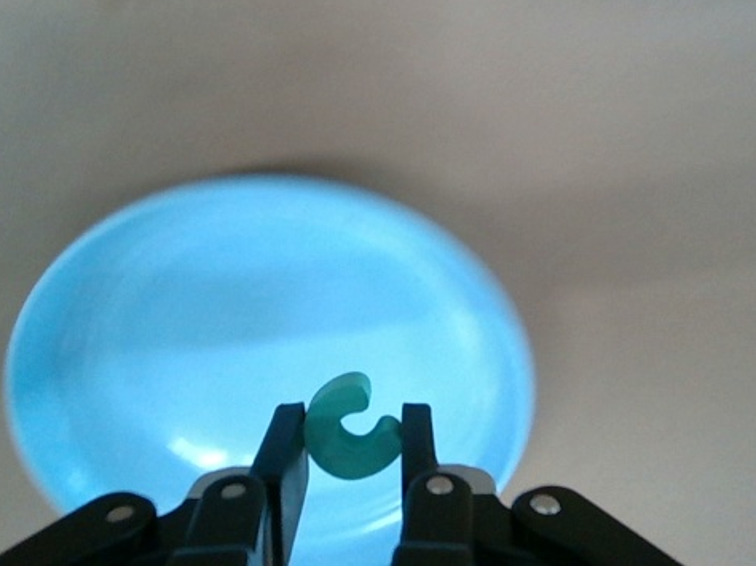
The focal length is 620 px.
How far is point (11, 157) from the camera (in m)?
0.22
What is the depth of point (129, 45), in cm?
20.7
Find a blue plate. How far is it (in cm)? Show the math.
Pixel: (204, 310)
Edges: (8, 358), (517, 319)
Apparent span = √((517 - 8)² + (358 - 319)²) = 510 px
Physical span ≈ 18.6 cm
Distance from the camera = focal length · physical span / apparent span = 620 · 18.6 / 510 = 22.6 cm
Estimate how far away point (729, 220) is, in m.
0.24
